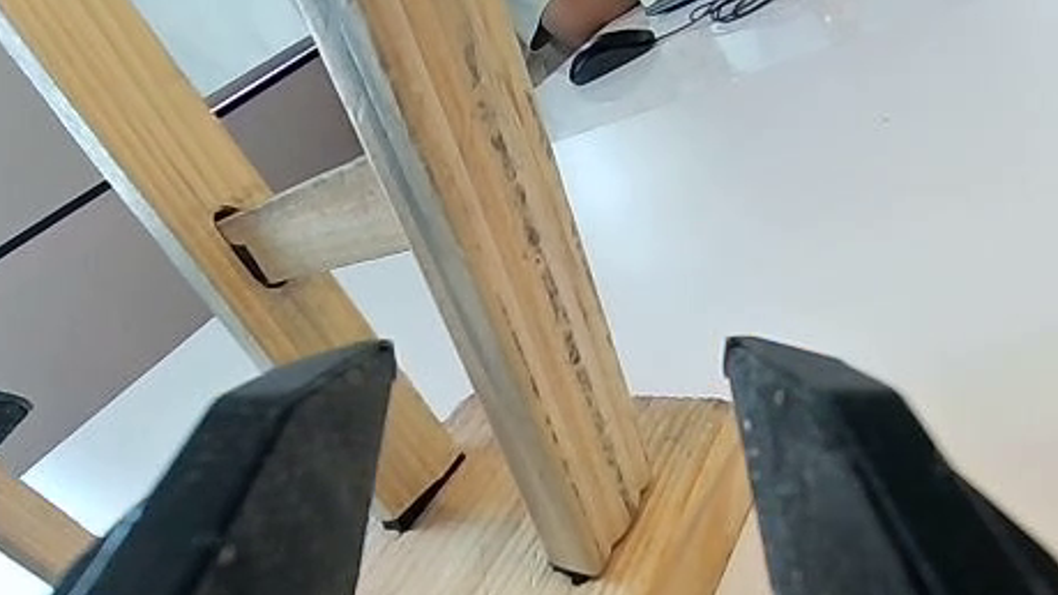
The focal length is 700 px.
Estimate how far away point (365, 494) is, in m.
0.093
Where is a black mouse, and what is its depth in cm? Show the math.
Position in the image: (609, 51)
Endpoints: (570, 71), (649, 30)
Apparent size = √((649 − 570)² + (71 − 30)²) = 89 px
Physical size ≈ 10.2 cm
Depth = focal length × physical size ÷ apparent size = 700 × 10.2 ÷ 89 = 80.2 cm
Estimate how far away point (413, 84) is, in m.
0.126
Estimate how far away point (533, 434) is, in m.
0.165
